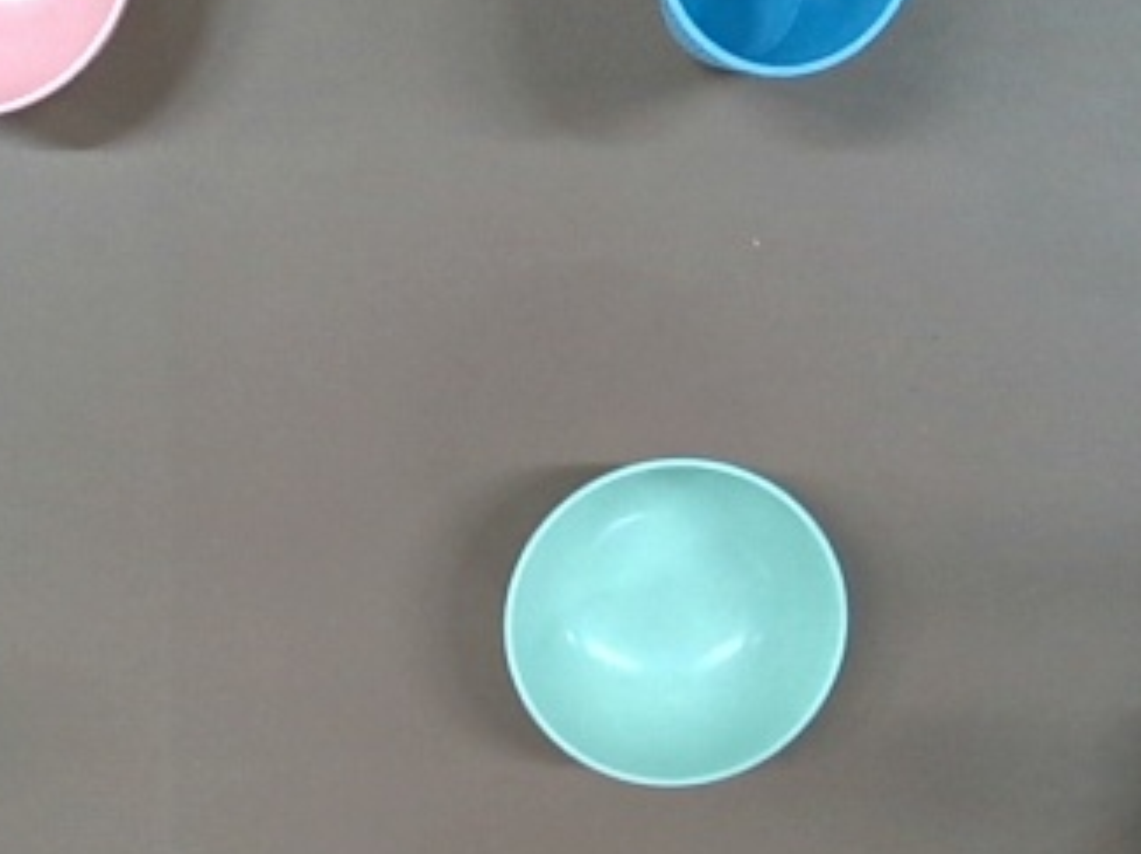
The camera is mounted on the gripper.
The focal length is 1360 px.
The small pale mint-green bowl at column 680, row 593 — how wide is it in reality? 13.7 centimetres
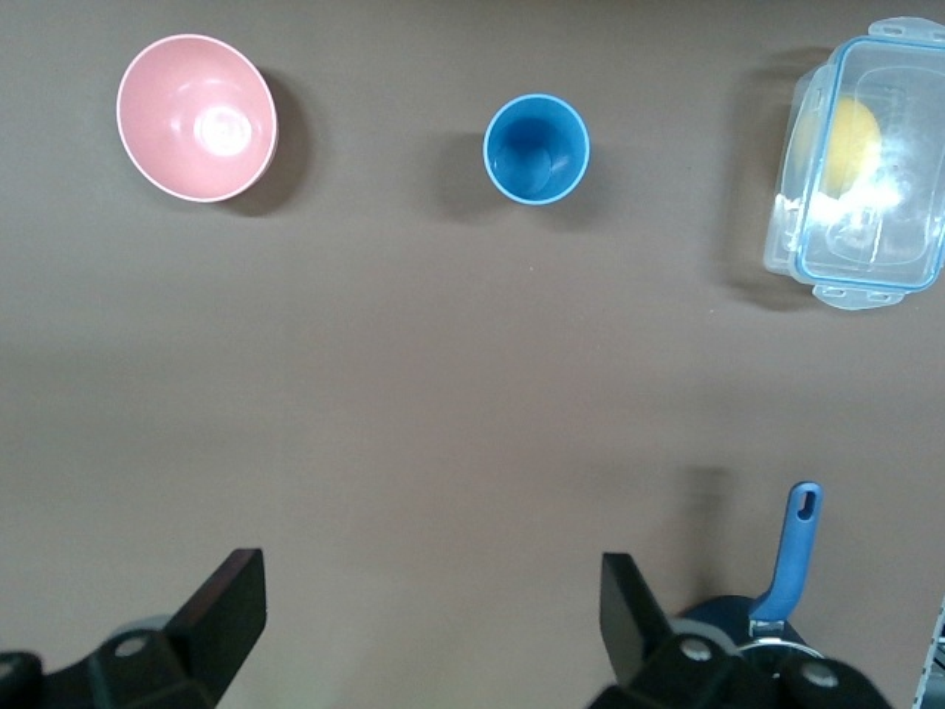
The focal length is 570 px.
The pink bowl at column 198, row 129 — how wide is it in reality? 13.2 centimetres
